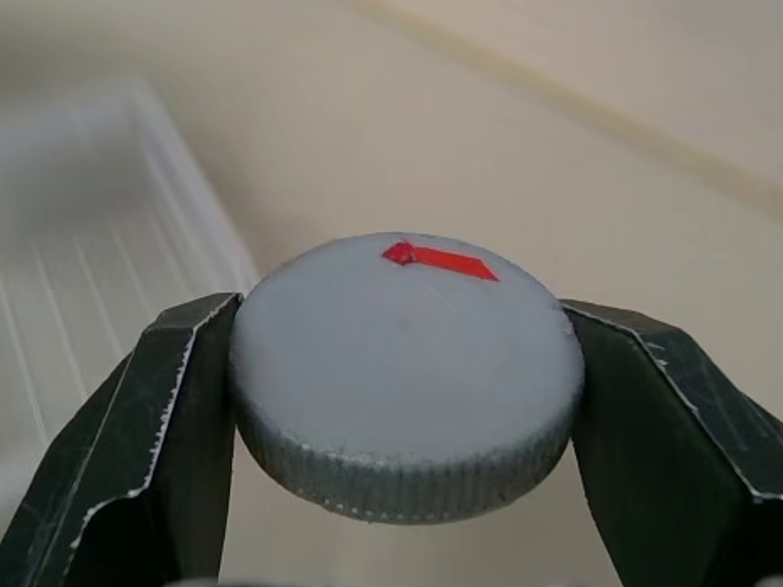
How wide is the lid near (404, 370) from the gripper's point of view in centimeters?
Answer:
4.5
